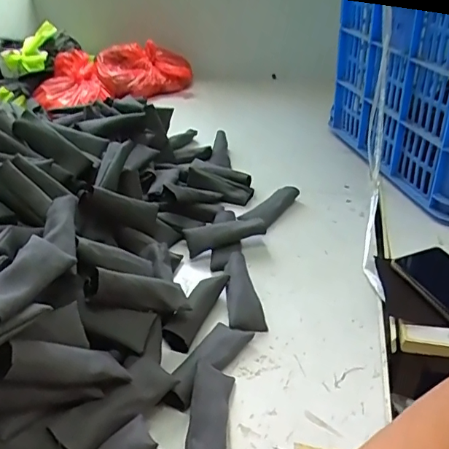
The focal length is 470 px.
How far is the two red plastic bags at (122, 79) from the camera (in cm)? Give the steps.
Edge pixels: (33, 94), (192, 73)
Real span ~ 36.9 cm
Span in the image = sqrt((192 - 33)**2 + (94 - 73)**2) = 160 px
Depth = focal length * real span / span in the image = 470 * 36.9 / 160 = 108.4 cm
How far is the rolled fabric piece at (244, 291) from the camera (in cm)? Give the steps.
Edge pixels: (233, 251), (254, 331)
Real span ~ 9.3 cm
Span in the image = sqrt((254 - 233)**2 + (331 - 251)**2) = 83 px
Depth = focal length * real span / span in the image = 470 * 9.3 / 83 = 52.7 cm
